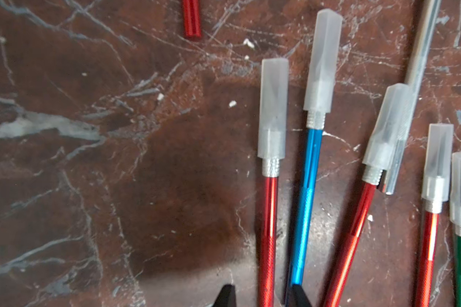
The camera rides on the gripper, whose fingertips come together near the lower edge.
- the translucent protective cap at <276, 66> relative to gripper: Right 0.6 centimeters, up 7.4 centimeters, forward 4.8 centimeters.
